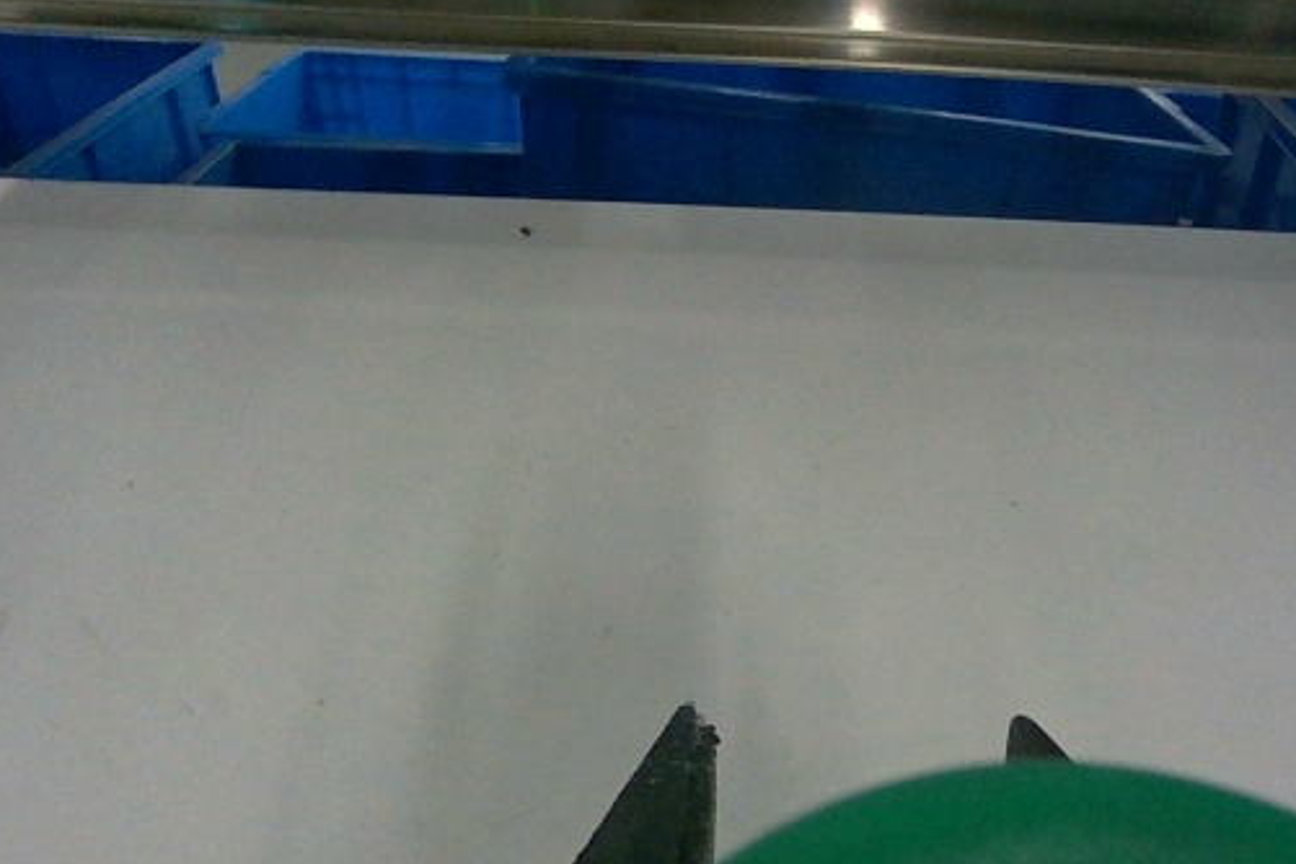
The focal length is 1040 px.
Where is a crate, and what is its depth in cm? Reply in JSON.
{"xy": [629, 130], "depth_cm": 68.7}
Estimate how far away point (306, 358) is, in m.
0.365
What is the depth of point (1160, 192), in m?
0.717
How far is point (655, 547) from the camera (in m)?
0.314
